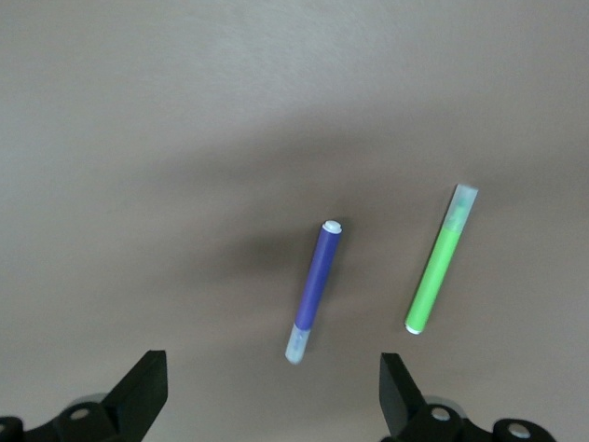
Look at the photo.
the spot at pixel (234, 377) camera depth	338 mm
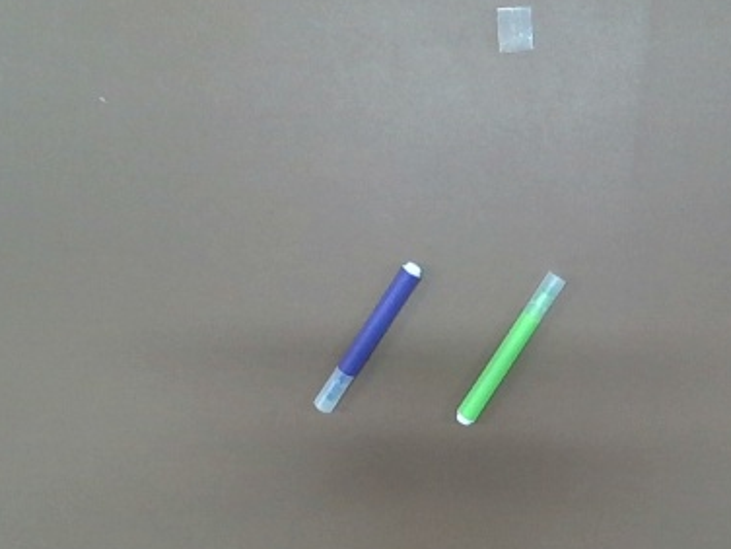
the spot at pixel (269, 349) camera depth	591 mm
